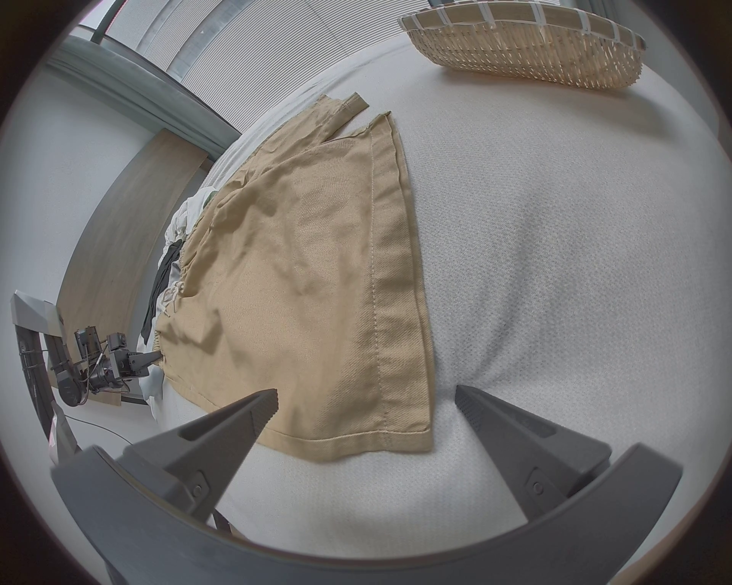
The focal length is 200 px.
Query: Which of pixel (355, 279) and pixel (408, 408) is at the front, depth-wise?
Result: pixel (408, 408)
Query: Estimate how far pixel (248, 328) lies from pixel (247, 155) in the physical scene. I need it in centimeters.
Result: 51.8 cm
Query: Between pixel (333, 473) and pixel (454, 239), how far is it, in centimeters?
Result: 13.1 cm
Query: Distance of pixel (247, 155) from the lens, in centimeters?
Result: 40.8 cm
